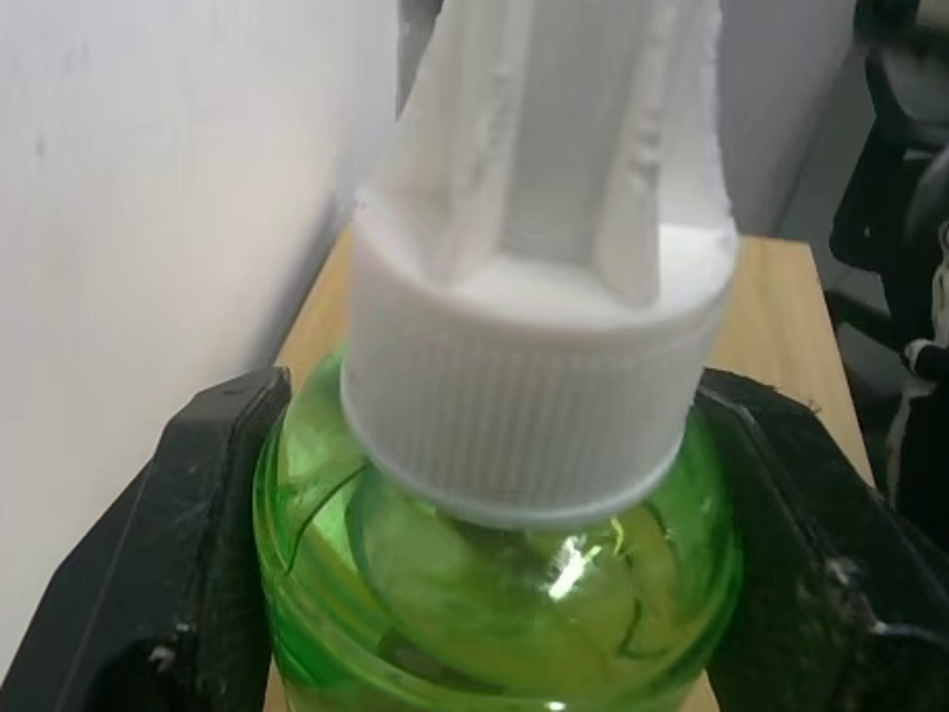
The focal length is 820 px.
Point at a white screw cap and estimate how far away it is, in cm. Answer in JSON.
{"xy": [560, 218], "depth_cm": 5.7}
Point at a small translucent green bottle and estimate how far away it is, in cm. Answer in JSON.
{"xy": [496, 621], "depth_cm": 6.2}
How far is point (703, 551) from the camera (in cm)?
6.7
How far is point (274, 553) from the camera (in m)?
0.069
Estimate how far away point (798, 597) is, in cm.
6.3
